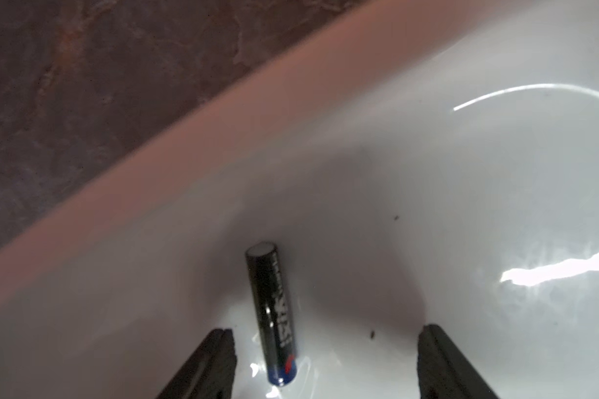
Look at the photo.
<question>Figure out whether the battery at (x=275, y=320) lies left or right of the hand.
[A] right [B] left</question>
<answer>B</answer>
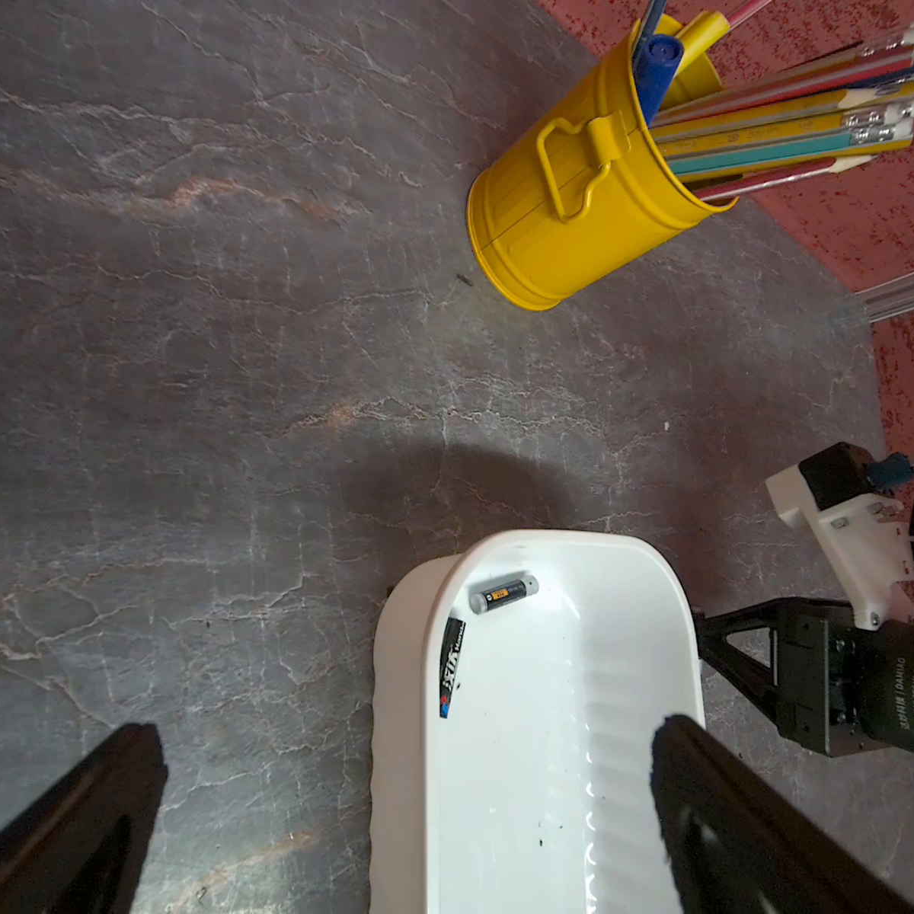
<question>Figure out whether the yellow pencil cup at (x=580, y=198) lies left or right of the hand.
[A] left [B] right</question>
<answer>B</answer>
